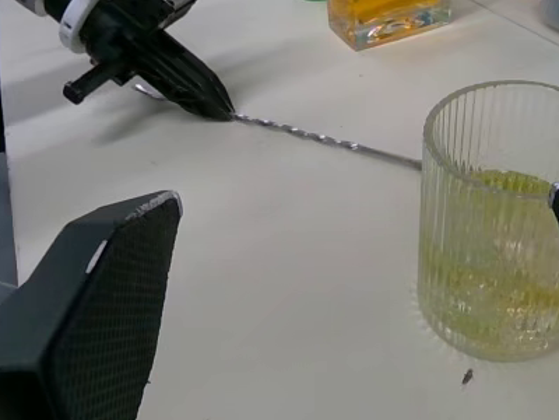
How far does the surface at (49, 164) lie from the point of view of this shot?
=> 13.8 in from the camera.
Need the closer of the surface at (241, 389) and the surface at (369, 18) to the camera.
=> The surface at (241, 389) is closest.
Tell me the distance from the viewpoint to the surface at (407, 34).
=> It's roughly 16.6 in from the lens.
Is the surface at (16, 216) less than 30 in out from the lens? True or false?
=> True.
